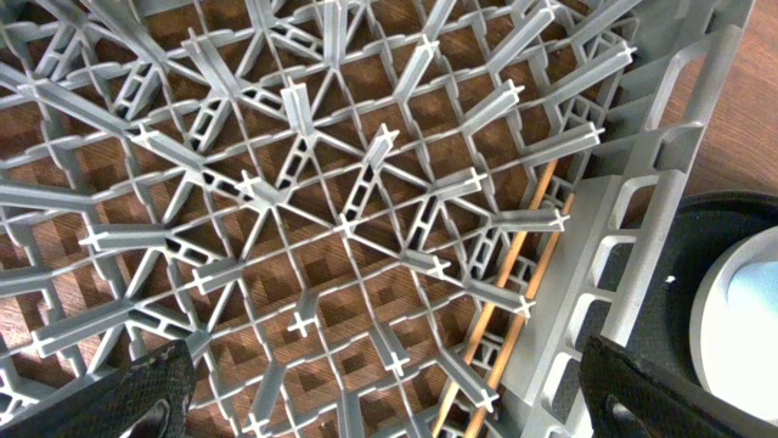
The forward offset of the rack near (292, 194) from the gripper's fingertips along the approach axis is 0.19 m.
The arm's lateral step to align the jaws with the rack near (292, 194) is 0.07 m to the left.
